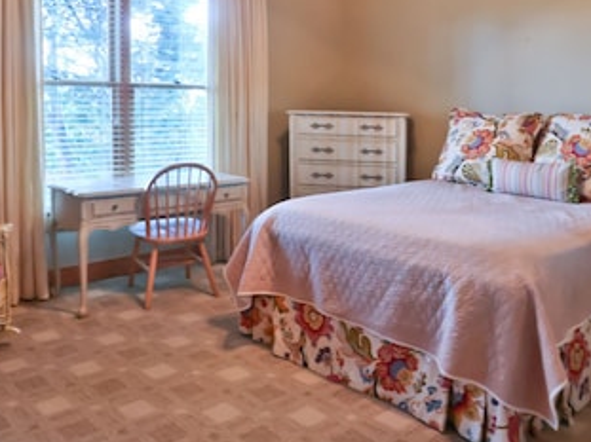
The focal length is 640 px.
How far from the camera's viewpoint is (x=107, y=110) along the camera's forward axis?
435 centimetres

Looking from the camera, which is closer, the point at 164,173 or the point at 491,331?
the point at 491,331

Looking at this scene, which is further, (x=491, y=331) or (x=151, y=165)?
(x=151, y=165)

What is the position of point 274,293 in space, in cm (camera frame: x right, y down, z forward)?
(-10, 35, 307)

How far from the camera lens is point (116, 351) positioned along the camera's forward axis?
10.5 ft

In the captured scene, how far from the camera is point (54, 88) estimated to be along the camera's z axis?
4108mm

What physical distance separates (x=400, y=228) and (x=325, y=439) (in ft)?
3.02

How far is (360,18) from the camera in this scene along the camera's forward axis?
5360mm

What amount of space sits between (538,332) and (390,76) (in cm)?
343

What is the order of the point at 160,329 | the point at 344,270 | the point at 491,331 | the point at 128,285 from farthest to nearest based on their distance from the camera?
the point at 128,285 > the point at 160,329 > the point at 344,270 > the point at 491,331

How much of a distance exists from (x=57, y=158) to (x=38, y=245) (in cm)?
58

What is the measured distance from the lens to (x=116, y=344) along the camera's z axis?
3.29m

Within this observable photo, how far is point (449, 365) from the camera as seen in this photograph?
7.40 ft

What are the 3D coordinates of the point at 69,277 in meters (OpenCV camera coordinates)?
(-1.48, 0.38, 4.31)

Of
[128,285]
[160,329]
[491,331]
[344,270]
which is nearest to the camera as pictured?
[491,331]

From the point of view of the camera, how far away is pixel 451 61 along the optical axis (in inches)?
184

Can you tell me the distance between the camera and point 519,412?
2149 millimetres

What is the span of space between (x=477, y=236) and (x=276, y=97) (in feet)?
9.75

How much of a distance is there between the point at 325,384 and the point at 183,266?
82.6 inches

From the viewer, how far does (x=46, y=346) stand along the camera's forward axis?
327 centimetres

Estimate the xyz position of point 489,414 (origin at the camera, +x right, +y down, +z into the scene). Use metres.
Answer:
(0.70, 0.70, 2.24)

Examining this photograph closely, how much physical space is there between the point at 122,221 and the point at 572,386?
8.54 feet

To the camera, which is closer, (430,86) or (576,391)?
(576,391)
